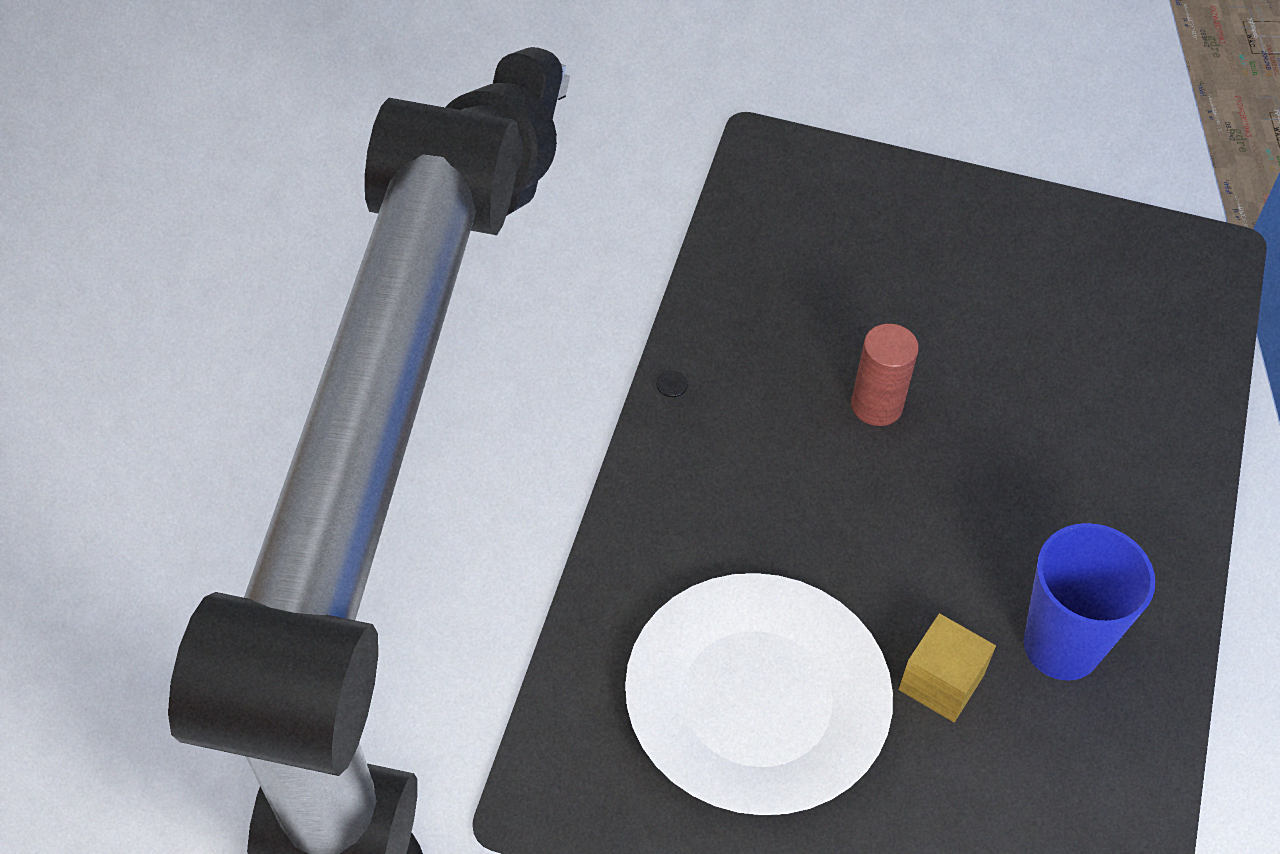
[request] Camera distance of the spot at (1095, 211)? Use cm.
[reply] 145 cm
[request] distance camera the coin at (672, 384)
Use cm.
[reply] 134 cm
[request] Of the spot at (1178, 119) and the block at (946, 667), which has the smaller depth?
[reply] The block at (946, 667)
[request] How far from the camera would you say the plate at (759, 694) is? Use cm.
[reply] 119 cm
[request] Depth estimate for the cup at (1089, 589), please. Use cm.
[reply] 121 cm
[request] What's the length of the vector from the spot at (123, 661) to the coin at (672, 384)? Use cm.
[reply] 43 cm
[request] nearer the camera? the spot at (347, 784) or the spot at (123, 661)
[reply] The spot at (347, 784)
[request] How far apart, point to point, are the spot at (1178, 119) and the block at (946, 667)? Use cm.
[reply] 59 cm
